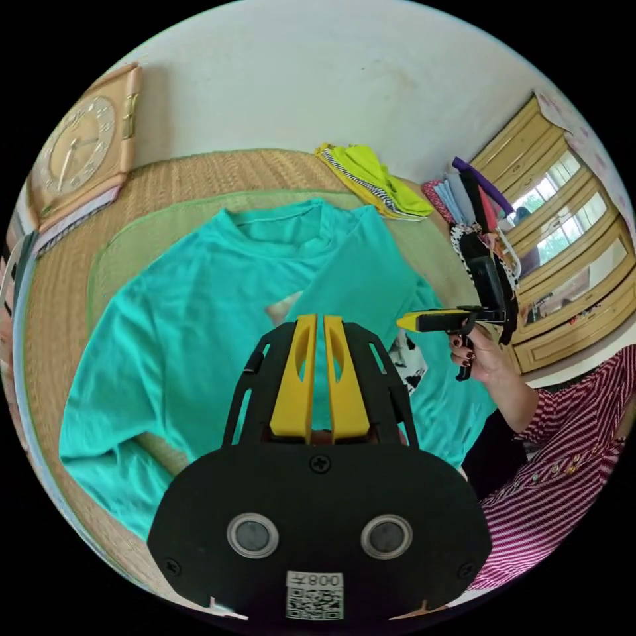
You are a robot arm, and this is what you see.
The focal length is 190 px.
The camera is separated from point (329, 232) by 13 in.
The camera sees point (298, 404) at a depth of 3 in.
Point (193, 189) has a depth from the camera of 11 in.
